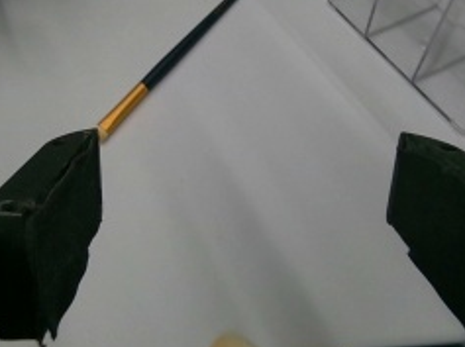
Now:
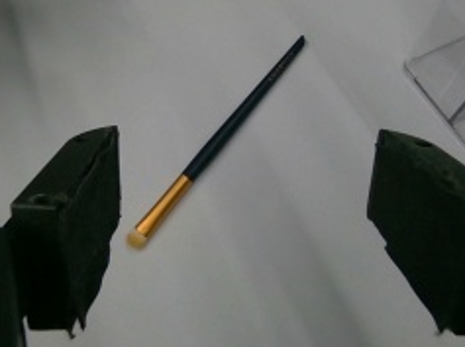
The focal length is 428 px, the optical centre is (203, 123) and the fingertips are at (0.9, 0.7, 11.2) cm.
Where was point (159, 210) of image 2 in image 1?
[118, 113]
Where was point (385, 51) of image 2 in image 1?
out of view
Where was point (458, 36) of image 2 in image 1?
out of view
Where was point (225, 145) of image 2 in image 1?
[178, 61]
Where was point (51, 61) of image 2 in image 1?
[27, 16]
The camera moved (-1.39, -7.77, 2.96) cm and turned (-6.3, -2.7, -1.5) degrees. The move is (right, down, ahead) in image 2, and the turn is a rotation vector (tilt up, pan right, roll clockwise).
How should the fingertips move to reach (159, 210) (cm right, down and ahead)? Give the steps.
Match in image 1: (118, 113)
Lens distortion: small
Corrected for the turn = (118, 113) rotated by (6.3, 2.7, 1.5) degrees = (139, 64)
Disparity in y = 64 - 210 = -146 px
Pixels from centre = 64 - 123 = -59 px
Depth = (focal length * move down - pixels from centre * move ahead) / disparity = (428 * (-7.77) - (-59) * 2.96) / (-146) = (-3325.56 - (-174.64)) / (-146) = -3150.92 / (-146) = 21.6 cm
Right of the camera = (x - centre x) * depth / focal length = (159 - 203) * 21.6 / 428 = -2.2 cm
Down from the camera = (y - centre y) * depth / focal length = (210 - 123) * 21.6 / 428 = 4.4 cm
From the fingertips = (right, down, depth) - fingertips = (-2.2, 4.4, 21.6) - (0.9, 0.7, 11.2) = (-3.1, 3.7, 10.4) cm
Would closing now pinch that exact spot? no
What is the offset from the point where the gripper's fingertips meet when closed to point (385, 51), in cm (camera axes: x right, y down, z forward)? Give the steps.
Match in image 1: out of view, so can't triangulate
Estimated depth: about 24.6 cm
Right of the camera = (x - centre x) * depth / focal length = (385 - 203) * 24.6 / 428 = 10.5 cm
Down from the camera = (y - centre y) * depth / focal length = (51 - 123) * 24.6 / 428 = -4.1 cm
From the fingertips = (right, down, depth) - fingertips = (10.5, -4.1, 24.6) - (0.9, 0.7, 11.2) = (9.6, -4.8, 13.4) cm
Would closing now pinch that exact spot? no
